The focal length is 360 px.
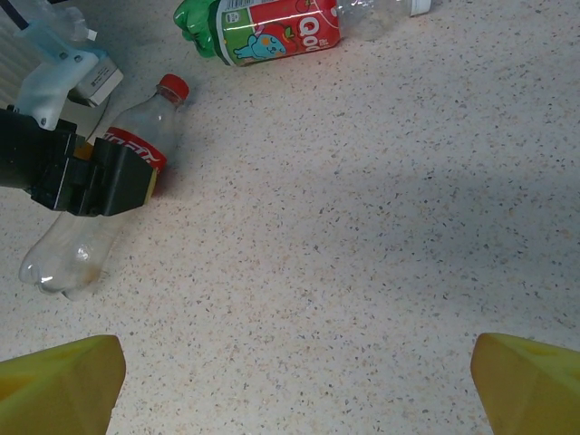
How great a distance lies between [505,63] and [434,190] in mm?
126

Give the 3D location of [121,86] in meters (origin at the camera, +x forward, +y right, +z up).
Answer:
(0.471, -0.227, 0.180)

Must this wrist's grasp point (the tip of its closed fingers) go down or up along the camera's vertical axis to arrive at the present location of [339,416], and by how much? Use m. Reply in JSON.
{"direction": "down", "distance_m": 0.092}

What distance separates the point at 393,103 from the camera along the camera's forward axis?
309 mm

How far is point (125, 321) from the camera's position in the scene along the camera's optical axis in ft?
1.045

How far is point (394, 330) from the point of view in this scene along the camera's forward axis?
23.8 centimetres

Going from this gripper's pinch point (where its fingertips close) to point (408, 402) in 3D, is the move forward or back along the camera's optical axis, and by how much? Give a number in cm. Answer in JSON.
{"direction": "forward", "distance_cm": 12.5}

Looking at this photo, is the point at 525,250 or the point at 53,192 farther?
the point at 53,192

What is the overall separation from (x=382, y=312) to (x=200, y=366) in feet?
0.481

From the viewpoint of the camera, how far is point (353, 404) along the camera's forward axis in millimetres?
229

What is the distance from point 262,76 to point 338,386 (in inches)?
12.19

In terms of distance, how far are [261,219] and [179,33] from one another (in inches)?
12.64

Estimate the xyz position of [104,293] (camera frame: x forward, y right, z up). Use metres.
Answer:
(0.340, -0.180, -0.069)

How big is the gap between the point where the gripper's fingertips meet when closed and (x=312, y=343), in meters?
0.169

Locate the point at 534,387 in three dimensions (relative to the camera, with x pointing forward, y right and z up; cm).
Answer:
(7.1, 4.9, -3.4)

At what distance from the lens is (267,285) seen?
28.4 cm

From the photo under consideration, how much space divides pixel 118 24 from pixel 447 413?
64.4 cm

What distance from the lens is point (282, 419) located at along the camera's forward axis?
0.240 meters

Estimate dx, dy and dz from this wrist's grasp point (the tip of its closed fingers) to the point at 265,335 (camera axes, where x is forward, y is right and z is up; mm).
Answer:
(175, -20, -52)

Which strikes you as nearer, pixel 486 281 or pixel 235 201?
pixel 486 281

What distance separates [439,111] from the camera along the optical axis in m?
0.290

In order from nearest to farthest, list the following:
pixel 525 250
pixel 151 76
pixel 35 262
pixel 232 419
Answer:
pixel 525 250
pixel 232 419
pixel 35 262
pixel 151 76

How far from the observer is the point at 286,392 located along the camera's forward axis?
246 mm

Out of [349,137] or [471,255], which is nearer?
[471,255]

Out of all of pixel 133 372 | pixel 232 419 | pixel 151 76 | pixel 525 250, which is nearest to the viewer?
pixel 525 250

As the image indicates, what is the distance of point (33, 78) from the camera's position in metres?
0.270

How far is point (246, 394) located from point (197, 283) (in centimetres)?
10.1
